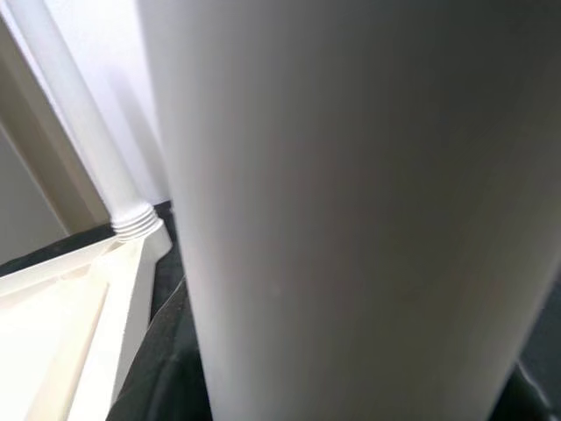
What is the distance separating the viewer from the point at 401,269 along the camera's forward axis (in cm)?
5.0

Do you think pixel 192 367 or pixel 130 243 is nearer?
pixel 192 367

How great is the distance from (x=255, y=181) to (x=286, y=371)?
34 millimetres

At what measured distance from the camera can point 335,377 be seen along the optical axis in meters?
0.059

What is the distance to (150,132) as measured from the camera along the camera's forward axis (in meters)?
0.555

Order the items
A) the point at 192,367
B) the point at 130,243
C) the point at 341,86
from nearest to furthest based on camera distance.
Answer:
the point at 341,86
the point at 192,367
the point at 130,243

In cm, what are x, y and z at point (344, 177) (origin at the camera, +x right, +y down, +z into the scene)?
(0.8, -0.4, 4.5)

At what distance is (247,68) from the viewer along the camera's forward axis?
4.3cm

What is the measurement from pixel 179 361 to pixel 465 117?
0.060 meters

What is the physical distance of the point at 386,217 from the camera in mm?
47

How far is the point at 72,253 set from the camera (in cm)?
40.3

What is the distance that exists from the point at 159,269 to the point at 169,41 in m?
0.361

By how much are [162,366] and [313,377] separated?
27 millimetres

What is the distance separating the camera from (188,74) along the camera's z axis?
0.048 m

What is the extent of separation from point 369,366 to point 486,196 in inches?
1.26

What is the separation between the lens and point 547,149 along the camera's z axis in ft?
0.148

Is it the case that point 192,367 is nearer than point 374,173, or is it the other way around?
point 374,173

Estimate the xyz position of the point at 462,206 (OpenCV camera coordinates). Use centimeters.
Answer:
(2.4, 0.0, 4.7)

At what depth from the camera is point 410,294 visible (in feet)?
0.169

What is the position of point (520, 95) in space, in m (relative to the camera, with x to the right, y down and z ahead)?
(0.029, -0.013, 0.043)

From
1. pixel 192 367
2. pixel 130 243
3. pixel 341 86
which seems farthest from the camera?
pixel 130 243
